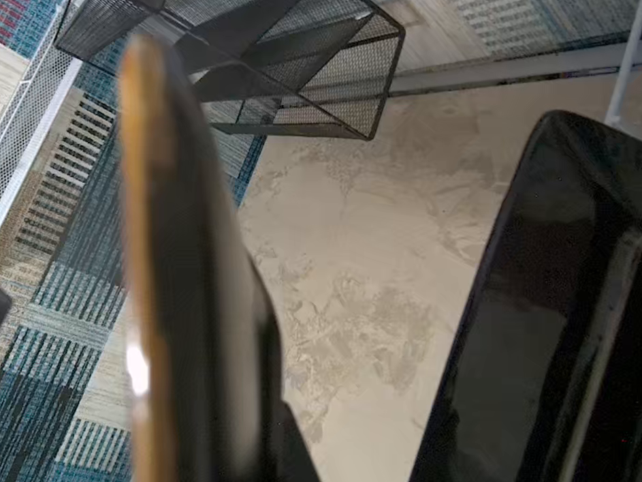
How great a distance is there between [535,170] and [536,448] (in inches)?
3.77

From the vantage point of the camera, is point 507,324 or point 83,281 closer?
point 507,324

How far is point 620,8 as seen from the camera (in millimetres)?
419

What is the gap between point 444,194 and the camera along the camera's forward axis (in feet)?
1.671

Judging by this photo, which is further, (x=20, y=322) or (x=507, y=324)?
(x=20, y=322)

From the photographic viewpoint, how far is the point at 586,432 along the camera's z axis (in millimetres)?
188

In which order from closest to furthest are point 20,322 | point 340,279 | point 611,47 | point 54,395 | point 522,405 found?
point 522,405
point 611,47
point 340,279
point 20,322
point 54,395

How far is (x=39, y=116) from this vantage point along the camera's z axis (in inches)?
23.98

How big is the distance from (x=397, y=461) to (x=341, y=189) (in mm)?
298

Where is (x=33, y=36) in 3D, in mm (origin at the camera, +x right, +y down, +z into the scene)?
(-445, -293, 611)

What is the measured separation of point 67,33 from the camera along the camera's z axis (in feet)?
1.473

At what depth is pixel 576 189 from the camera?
0.201m

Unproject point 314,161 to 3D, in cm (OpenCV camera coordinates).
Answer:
(-1.3, -11.4, 69.0)

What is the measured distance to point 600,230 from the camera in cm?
20.1

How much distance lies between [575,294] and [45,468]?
2.801 feet

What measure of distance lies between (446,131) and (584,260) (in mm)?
354

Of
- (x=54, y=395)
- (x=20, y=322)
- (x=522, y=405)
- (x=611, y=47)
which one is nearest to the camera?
(x=522, y=405)

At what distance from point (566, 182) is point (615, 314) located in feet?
0.154

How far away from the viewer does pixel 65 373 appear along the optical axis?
742 millimetres

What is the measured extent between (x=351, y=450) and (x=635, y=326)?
34.8 cm

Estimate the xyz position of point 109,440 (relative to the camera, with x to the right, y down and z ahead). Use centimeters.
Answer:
(-38.0, 32.7, 81.2)

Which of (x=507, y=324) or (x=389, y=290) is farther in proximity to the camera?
(x=389, y=290)

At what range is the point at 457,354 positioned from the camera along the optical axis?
19.6 centimetres
